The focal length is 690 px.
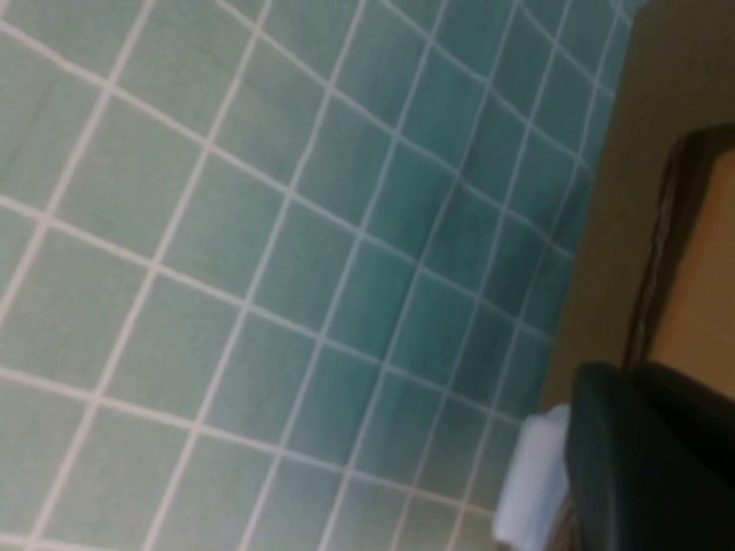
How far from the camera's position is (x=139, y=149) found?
0.257 metres

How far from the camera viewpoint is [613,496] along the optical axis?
8.0cm

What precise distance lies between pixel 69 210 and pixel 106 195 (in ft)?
0.046

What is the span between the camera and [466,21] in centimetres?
36.8

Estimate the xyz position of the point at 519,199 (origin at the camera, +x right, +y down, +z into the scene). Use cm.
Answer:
(9.3, -4.9, 40.1)

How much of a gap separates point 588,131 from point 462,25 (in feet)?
0.411

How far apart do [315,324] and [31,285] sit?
11.9 cm

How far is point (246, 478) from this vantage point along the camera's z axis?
289 mm

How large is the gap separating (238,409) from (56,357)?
0.249 feet

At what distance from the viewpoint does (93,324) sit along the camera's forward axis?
24.7cm

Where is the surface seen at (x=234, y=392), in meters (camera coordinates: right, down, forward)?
(-0.051, 0.045, 0.285)

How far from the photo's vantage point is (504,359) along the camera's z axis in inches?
15.63

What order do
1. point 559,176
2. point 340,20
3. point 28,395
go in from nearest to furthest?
point 28,395
point 340,20
point 559,176

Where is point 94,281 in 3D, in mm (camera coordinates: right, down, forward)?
(-93, -1, 247)

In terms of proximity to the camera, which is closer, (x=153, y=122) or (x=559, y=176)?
(x=153, y=122)

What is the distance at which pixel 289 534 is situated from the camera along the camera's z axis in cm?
30.5

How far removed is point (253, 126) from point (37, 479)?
0.155m

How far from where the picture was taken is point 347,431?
0.324 m

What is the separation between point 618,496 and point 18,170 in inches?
8.52

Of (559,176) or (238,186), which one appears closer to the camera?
(238,186)

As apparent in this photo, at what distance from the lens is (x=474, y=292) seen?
0.379m

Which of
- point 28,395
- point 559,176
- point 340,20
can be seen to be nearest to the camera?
point 28,395
